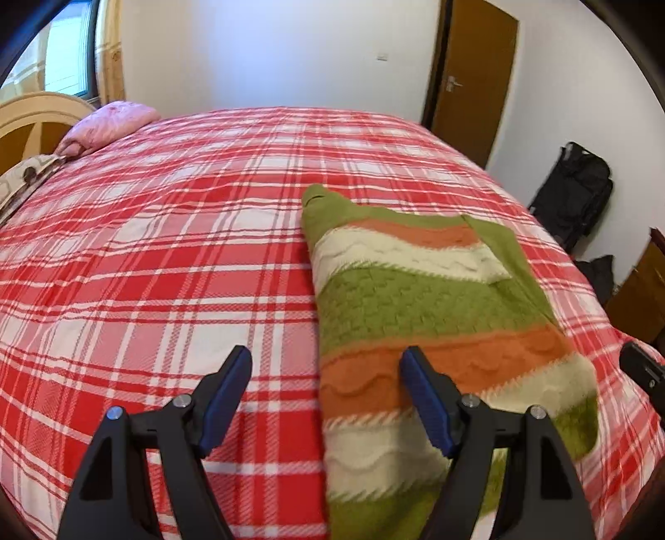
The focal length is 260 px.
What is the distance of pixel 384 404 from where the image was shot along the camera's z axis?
10.5 cm

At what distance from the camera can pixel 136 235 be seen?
0.810 ft

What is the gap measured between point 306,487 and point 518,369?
0.144 metres

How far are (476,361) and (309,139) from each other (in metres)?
0.577

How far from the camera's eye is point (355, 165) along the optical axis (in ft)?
1.395

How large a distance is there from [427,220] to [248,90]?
212.0 centimetres

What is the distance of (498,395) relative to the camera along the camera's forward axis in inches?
4.36

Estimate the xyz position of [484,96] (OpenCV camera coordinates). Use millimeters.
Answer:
(1466, -1718, 1512)

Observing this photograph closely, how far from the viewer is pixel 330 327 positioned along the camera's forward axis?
144 millimetres

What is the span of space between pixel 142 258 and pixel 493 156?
116.96 inches

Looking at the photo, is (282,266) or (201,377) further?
(282,266)

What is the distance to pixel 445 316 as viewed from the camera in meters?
0.141

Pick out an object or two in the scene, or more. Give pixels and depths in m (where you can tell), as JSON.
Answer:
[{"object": "wooden cabinet", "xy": [640, 299]}, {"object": "brown door", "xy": [470, 79]}, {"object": "pink pillow", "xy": [108, 125]}, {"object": "curved wooden headboard", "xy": [29, 121]}, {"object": "knitted sweater", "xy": [420, 316], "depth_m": 0.139}, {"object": "red plaid bed", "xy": [166, 266], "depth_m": 0.215}]

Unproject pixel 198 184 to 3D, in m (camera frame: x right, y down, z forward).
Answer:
(-0.191, -0.151, 0.333)

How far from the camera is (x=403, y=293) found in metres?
0.151

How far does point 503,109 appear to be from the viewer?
1.592 metres

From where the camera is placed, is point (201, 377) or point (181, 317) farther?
point (181, 317)

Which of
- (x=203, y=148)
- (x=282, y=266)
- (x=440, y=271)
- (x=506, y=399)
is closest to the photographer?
(x=506, y=399)
